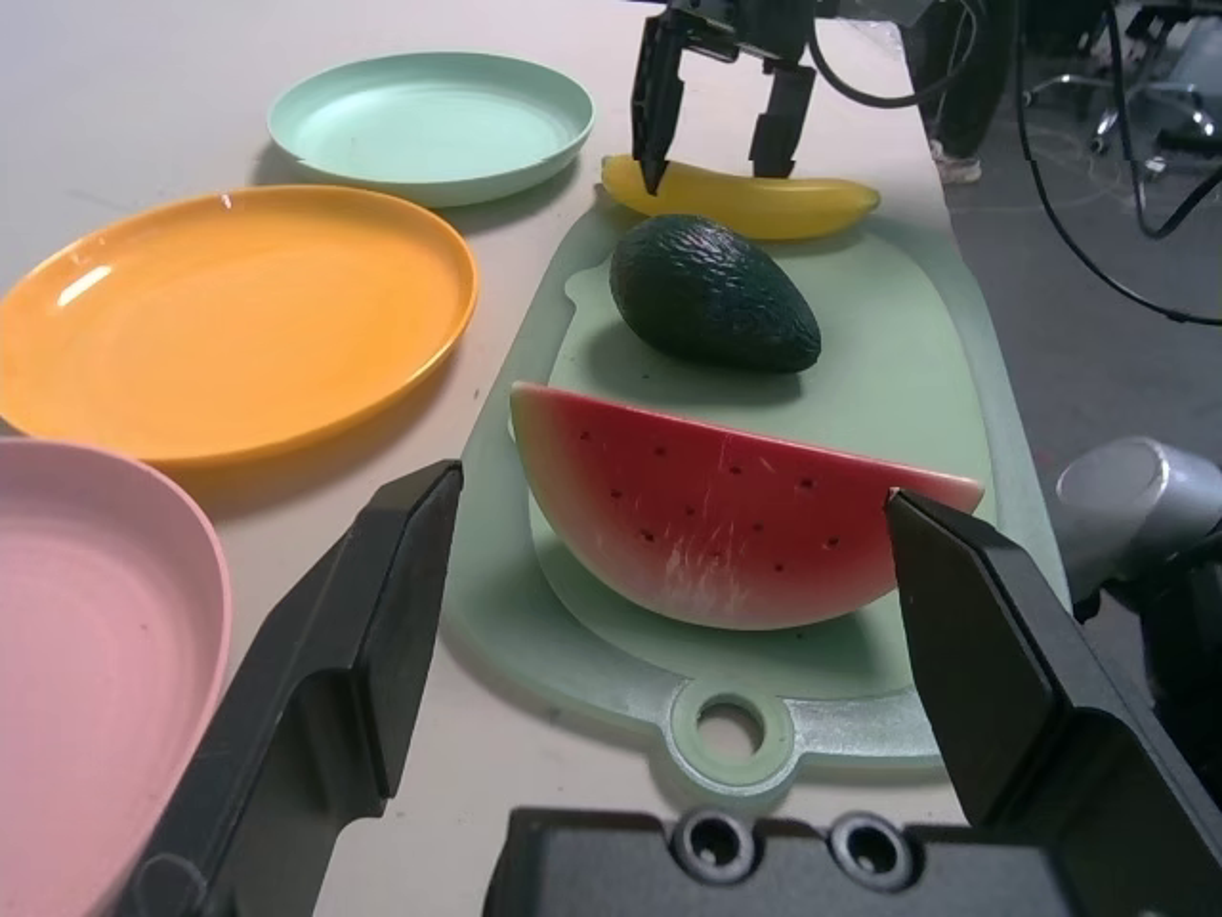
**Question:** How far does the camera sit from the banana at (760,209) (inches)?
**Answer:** 15.1 in from the camera.

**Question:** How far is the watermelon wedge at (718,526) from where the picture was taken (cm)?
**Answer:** Approximately 21.0 cm.

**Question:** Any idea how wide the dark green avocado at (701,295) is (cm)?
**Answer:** That'd be about 5.3 cm.

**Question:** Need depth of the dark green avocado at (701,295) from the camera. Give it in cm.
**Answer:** Somewhere near 29.0 cm.

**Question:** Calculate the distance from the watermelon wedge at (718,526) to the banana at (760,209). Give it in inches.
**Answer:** 9.2 in or so.

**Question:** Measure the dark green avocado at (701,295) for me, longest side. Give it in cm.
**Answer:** Probably 8.2 cm.

